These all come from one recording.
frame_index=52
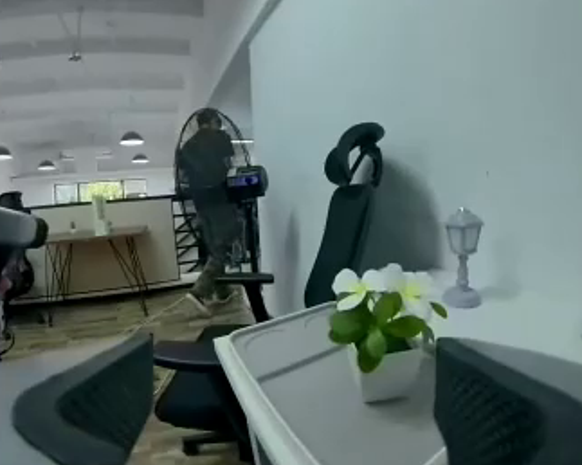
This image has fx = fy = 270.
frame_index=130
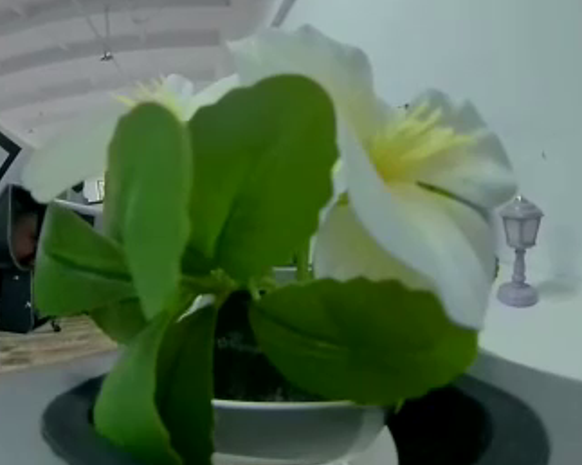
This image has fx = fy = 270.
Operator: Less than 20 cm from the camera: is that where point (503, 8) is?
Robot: No.
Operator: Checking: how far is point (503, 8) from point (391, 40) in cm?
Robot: Approximately 41.3 cm.
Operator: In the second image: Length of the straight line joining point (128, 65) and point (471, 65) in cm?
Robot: Approximately 490.8 cm.
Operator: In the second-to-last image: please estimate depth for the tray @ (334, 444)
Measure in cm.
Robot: Approximately 21.8 cm.
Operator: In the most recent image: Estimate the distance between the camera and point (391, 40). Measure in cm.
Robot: Approximately 74.4 cm.
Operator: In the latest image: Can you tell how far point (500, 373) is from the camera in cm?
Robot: Approximately 25.8 cm.
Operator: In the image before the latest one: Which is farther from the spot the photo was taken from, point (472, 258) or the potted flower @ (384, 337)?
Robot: Point (472, 258).
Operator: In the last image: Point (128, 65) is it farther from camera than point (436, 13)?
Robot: Yes.
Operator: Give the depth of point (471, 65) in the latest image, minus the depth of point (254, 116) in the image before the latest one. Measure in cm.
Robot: -130.6 cm.
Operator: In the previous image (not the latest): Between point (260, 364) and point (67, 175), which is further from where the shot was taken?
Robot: Point (67, 175).
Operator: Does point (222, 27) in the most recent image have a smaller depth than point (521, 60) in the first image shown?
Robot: No.
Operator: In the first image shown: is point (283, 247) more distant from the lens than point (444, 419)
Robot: Yes.
